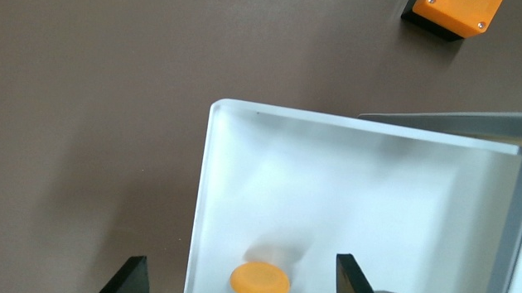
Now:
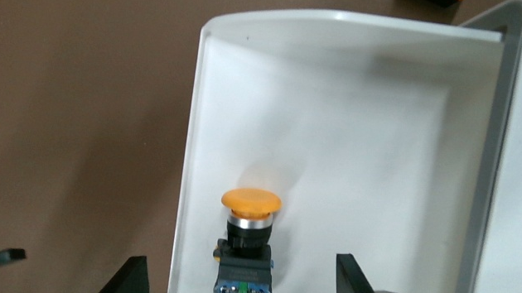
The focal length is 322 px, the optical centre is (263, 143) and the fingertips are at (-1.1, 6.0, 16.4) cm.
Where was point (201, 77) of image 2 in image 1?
[210, 151]
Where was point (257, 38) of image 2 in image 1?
[267, 113]
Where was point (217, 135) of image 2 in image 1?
[225, 209]
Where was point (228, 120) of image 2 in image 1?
[236, 195]
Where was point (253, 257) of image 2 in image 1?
out of view
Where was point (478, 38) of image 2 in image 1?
[496, 151]
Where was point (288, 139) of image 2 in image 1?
[296, 214]
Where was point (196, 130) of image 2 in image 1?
[204, 204]
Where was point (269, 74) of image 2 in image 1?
[279, 149]
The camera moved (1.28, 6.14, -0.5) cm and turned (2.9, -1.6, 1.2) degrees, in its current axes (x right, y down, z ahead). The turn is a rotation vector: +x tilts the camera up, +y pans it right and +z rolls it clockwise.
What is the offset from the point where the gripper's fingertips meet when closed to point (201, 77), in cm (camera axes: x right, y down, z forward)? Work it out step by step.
In image 1: (210, 151)
Lens distortion: small
Without the rotation = (210, 151) rotated by (-2.9, 1.6, -1.2) degrees = (219, 168)
Shift in y = 168 - 77 = 91 px
Pixels from centre = 168 - 143 = 25 px
Depth = (focal length * move down - pixels from centre * move ahead) / shift = (322 * 6.14 - 25 * (-0.5)) / 91 = (1977.08 - (-12.5)) / 91 = 1989.58 / 91 = 21.9 cm
Right of the camera = (x - centre x) * depth / focal length = (201 - 263) * 21.9 / 322 = -4.2 cm
Down from the camera = (y - centre y) * depth / focal length = (77 - 143) * 21.9 / 322 = -4.5 cm
From the fingertips = (right, down, depth) - fingertips = (-4.2, -4.5, 21.9) - (-1.1, 6.0, 16.4) = (-3.1, -10.5, 5.5) cm
If I closed now, would that point be between the fingertips? no
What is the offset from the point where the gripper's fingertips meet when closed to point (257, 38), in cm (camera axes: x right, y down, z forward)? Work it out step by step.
In image 1: (267, 113)
Lens distortion: small
Without the rotation = (267, 113) rotated by (-2.9, 1.6, -1.2) degrees = (276, 129)
Shift in y = 129 - 38 = 91 px
Pixels from centre = 129 - 143 = -14 px
Depth = (focal length * move down - pixels from centre * move ahead) / shift = (322 * 6.14 - (-14) * (-0.5)) / 91 = (1977.08 - 7) / 91 = 1970.08 / 91 = 21.6 cm
Right of the camera = (x - centre x) * depth / focal length = (257 - 263) * 21.6 / 322 = -0.4 cm
Down from the camera = (y - centre y) * depth / focal length = (38 - 143) * 21.6 / 322 = -7.0 cm
From the fingertips = (right, down, depth) - fingertips = (-0.4, -7.0, 21.6) - (-1.1, 6.0, 16.4) = (0.7, -13.0, 5.2) cm
If I closed now, would that point be between the fingertips? no
